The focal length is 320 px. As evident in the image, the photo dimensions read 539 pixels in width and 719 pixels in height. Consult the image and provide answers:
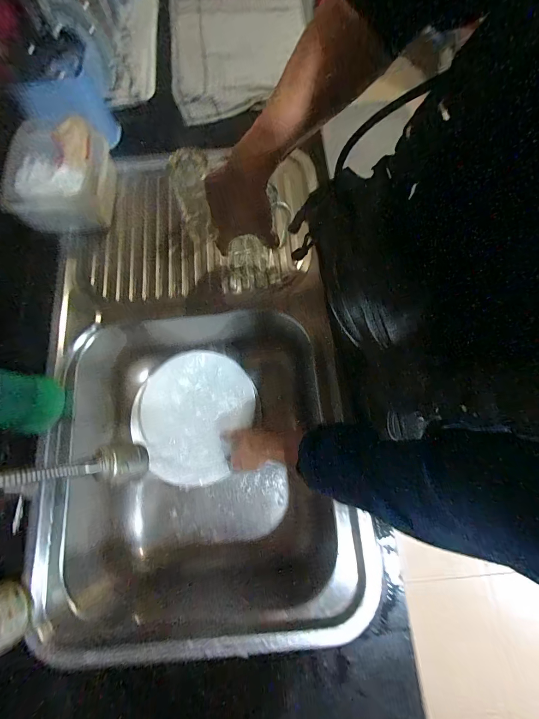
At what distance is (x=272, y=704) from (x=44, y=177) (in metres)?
0.793

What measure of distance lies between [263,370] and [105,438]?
1.135 ft

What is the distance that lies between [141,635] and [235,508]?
9.93 inches

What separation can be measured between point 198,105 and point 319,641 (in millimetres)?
980

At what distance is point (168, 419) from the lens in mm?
667

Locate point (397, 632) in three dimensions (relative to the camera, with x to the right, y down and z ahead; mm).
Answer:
(164, 349, 413)

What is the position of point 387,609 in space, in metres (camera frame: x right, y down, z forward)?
(0.158, 0.333, 0.431)

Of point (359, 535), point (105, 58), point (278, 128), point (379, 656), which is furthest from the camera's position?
point (105, 58)

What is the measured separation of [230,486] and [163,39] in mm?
1049

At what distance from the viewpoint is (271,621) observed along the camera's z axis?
43.8 centimetres

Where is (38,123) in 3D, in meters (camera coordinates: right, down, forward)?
(-0.406, -0.415, 0.569)

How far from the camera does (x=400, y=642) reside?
0.406 meters

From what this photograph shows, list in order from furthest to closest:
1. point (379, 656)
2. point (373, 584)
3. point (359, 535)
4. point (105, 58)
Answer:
point (105, 58) → point (359, 535) → point (373, 584) → point (379, 656)

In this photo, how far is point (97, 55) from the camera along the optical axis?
604 millimetres

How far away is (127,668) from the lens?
0.409 meters

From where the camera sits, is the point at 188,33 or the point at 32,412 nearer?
the point at 32,412

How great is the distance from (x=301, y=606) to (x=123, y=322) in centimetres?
54.0

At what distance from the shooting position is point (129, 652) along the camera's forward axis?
0.416 metres

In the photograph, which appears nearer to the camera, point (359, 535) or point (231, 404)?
point (359, 535)

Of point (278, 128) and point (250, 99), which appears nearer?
point (278, 128)

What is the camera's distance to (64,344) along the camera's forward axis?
568 mm

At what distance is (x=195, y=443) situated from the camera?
643 mm

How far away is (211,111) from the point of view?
27.40 inches
